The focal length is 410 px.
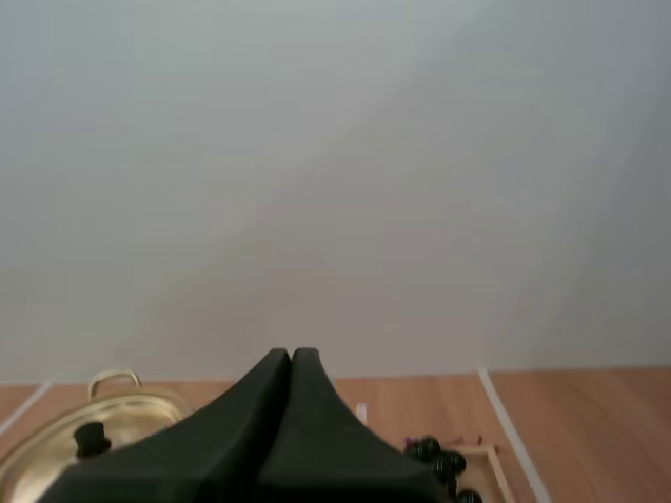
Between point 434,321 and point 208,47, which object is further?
point 434,321

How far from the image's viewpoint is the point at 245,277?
51.6cm

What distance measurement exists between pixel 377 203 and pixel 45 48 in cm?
38.4

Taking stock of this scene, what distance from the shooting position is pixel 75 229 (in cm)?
50.1

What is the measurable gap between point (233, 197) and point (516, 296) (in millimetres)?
369

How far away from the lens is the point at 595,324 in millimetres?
519

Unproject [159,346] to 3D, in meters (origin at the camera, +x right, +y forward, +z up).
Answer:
(-0.242, 0.560, -0.131)

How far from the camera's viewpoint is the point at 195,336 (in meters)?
0.551

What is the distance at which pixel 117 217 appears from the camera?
493 mm

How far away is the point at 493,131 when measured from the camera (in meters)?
0.439

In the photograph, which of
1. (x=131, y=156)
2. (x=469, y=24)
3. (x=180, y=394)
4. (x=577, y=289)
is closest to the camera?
(x=469, y=24)

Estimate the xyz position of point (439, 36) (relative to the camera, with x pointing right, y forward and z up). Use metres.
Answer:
(0.105, 0.408, 0.217)

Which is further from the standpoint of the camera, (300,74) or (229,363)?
(229,363)

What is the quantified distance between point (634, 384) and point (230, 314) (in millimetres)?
522

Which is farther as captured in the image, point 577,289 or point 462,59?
point 577,289

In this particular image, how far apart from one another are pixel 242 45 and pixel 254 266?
0.813 ft

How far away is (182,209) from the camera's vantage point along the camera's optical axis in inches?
19.14

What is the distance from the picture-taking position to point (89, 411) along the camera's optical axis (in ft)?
1.362

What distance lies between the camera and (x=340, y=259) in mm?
502

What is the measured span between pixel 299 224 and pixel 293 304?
0.357 ft

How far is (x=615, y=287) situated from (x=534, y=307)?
0.330 feet

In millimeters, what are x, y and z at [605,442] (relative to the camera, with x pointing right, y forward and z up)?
(284, 419, -201)

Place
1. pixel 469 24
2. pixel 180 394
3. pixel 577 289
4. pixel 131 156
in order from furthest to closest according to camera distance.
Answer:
pixel 180 394, pixel 577 289, pixel 131 156, pixel 469 24
